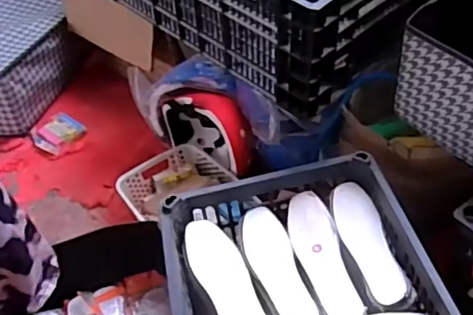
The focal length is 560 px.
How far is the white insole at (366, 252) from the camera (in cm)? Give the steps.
Endpoints: (341, 184), (394, 305)
Physical span ≈ 20.1 cm
Span in pixels = √((394 - 341)² + (305 - 184)²) = 132 px
Depth = focal length × physical span / span in pixels = 560 × 20.1 / 132 = 85.3 cm
